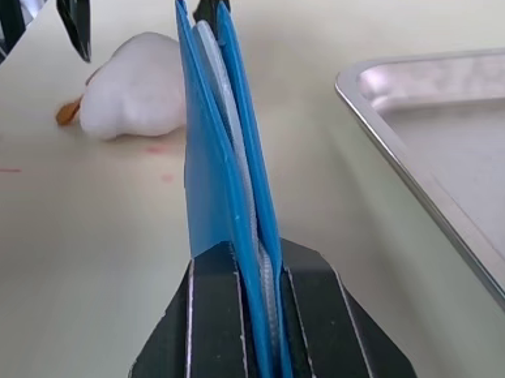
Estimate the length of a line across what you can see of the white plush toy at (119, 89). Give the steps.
Physical size ≈ 4.7 cm
Endpoints: (117, 50), (122, 135)
Size in the image = √((122 - 117)² + (135 - 50)²) = 85 px
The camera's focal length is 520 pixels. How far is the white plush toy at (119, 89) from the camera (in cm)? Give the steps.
Depth = focal length · physical size / size in the image = 520 · 4.7 / 85 = 28.8 cm
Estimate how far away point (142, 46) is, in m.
0.29
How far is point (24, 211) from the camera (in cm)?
25.3
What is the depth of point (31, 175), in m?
0.28
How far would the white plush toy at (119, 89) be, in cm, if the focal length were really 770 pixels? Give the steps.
Depth = focal length · physical size / size in the image = 770 · 4.7 / 85 = 42.6 cm
